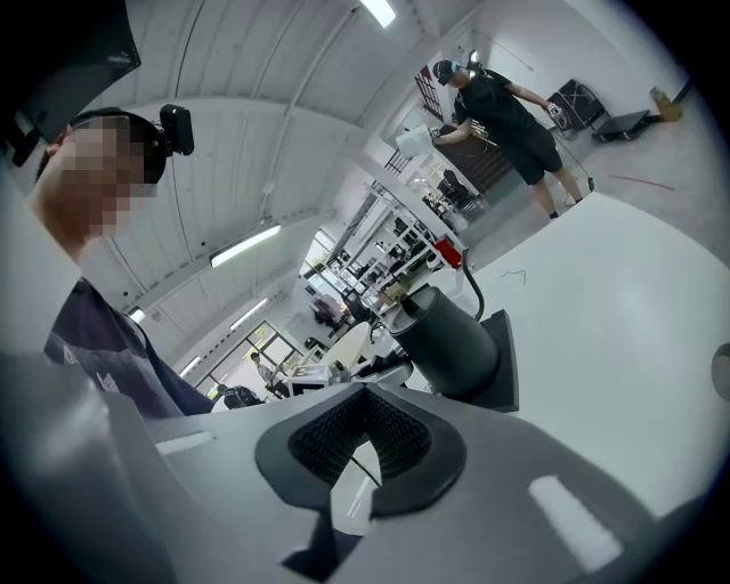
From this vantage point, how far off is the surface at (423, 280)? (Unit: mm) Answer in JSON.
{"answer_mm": 2894}
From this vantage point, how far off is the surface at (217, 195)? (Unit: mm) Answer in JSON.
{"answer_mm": 1411}
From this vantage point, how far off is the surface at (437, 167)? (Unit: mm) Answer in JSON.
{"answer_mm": 5847}
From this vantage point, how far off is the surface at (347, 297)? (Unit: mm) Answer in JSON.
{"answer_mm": 3686}
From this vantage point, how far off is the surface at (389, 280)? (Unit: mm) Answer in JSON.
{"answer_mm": 3309}
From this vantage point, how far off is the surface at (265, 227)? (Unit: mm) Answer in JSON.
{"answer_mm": 2378}
